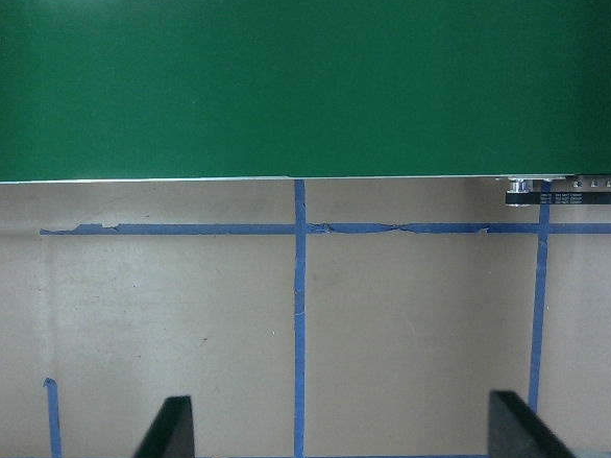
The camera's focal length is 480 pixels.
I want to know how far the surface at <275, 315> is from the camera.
The surface at <275, 315> sits about 48.1 cm away.

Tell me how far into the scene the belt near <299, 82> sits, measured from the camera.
Looks like 38.4 cm.

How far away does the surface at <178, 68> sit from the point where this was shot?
The camera is 38.0 cm from the surface at <178, 68>.

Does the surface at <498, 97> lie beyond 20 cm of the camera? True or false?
True.

